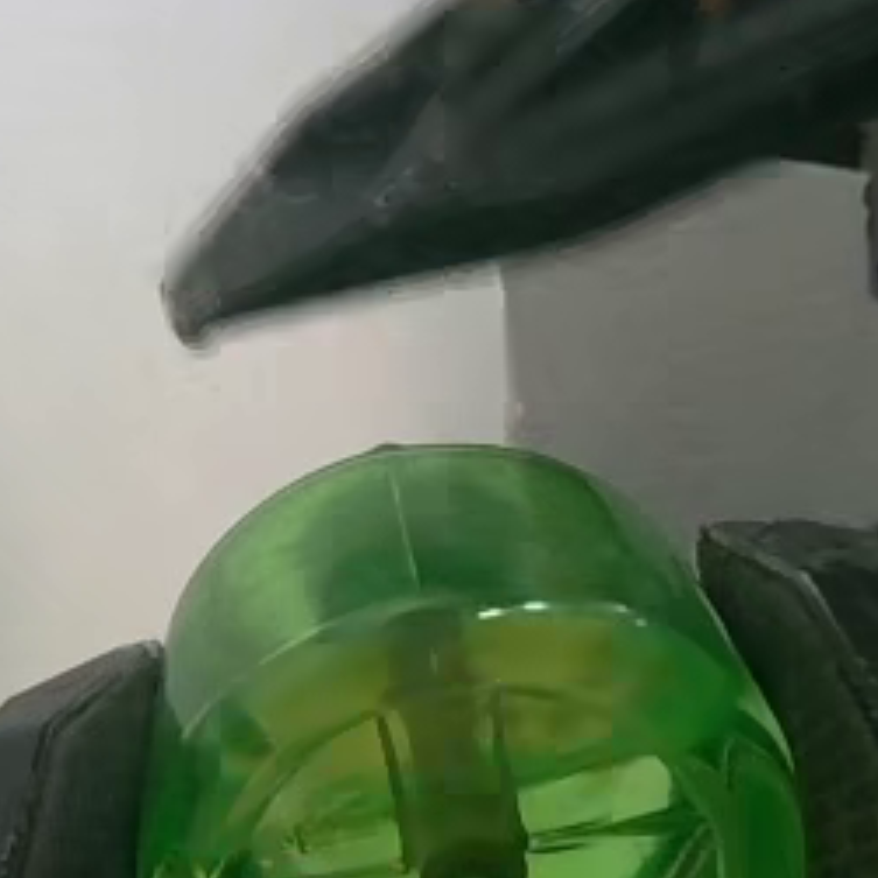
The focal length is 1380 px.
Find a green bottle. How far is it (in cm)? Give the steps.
Pixel: (477, 858)
Edges: (152, 787), (792, 787)
Size in the image = 792 - 152 = 640 px
Actual size ≈ 4.0 cm
Depth = focal length * actual size / size in the image = 1380 * 4.0 / 640 = 8.6 cm
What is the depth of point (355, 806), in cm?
8.7
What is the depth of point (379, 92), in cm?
10.3
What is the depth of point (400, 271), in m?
0.100
